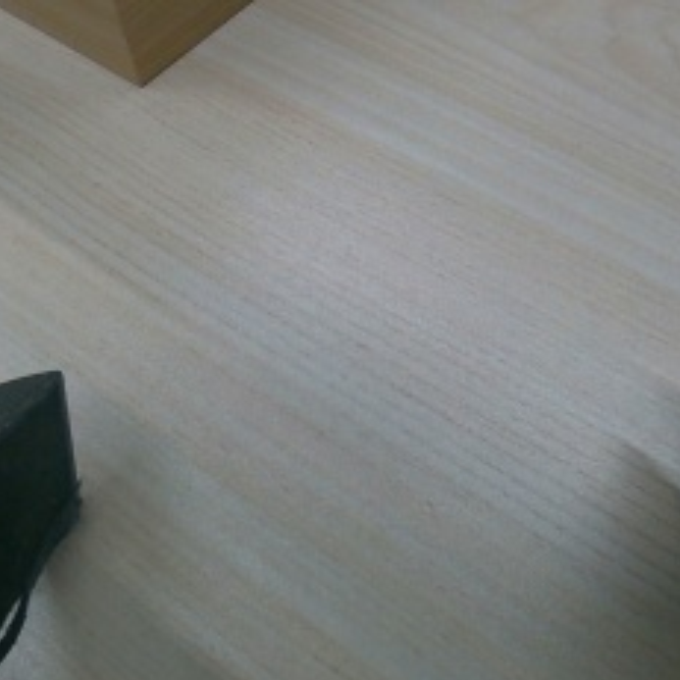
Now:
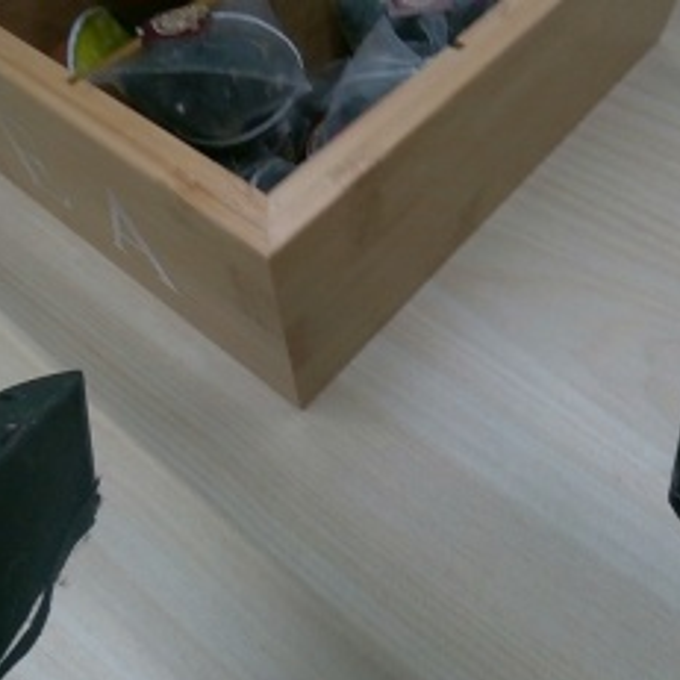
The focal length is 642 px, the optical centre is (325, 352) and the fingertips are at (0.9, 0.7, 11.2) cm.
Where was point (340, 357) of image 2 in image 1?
[195, 33]
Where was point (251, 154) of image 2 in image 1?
out of view
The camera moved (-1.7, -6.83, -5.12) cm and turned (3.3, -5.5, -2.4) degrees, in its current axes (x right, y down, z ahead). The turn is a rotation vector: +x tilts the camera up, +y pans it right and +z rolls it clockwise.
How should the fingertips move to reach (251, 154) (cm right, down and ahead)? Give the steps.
In image 1: out of view, so can't triangulate
Estimated depth ~ 18.3 cm
Right of the camera = (x - centre x) * depth / focal length = (251 - 325) * 18.3 / 642 = -2.1 cm
Down from the camera = (y - centre y) * depth / focal length = (154 - 352) * 18.3 / 642 = -5.6 cm
From the fingertips = (right, down, depth) - fingertips = (-2.1, -5.6, 18.3) - (0.9, 0.7, 11.2) = (-3.0, -6.3, 7.1) cm
Between the fingers? no
